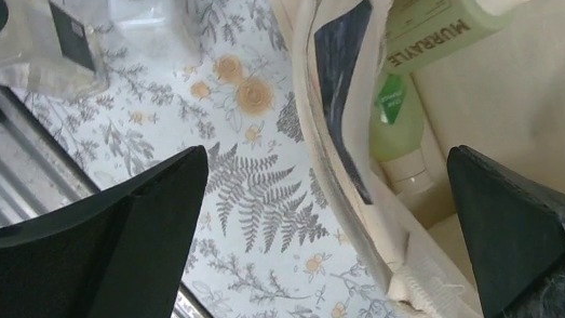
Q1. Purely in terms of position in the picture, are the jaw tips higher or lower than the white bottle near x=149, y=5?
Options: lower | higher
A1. lower

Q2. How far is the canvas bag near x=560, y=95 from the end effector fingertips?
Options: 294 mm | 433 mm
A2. 294 mm

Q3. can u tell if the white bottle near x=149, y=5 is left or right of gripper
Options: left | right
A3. left

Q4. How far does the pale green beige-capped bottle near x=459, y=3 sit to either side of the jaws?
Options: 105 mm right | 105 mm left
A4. 105 mm right

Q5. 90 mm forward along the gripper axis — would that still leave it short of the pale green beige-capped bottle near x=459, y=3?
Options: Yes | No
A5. Yes

